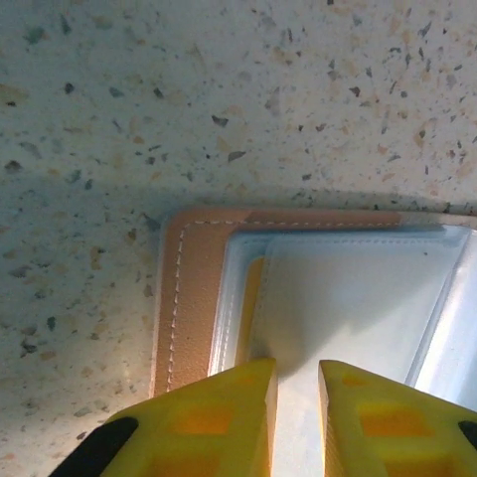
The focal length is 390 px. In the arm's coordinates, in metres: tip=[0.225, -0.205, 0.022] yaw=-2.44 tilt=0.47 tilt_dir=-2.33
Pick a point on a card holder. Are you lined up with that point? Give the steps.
Card holder: pixel (372, 288)
Where the gripper would land: (288, 366)
Offset right in the image: about 0.024 m
Offset up in the image: about 0.015 m
Image right, in the arm's axes = (cos(yaw), sin(yaw)) = (cos(-2.44), sin(-2.44)) = (-0.764, -0.645)
Image up, in the arm's axes = (-sin(yaw), cos(yaw)) = (0.645, -0.764)
Move = offset right * image right + offset up * image up = 0.024 * (-0.764, -0.645) + 0.015 * (0.645, -0.764) = (-0.009, -0.027) m
New position = tip + move = (0.225, -0.205) + (-0.009, -0.027) = (0.216, -0.232) m
Length of the move = sqrt((-0.009)^2 + (-0.027)^2) = 0.028 m
Lined up (within 0.02 m)? 0.028 >= 0.02, so no
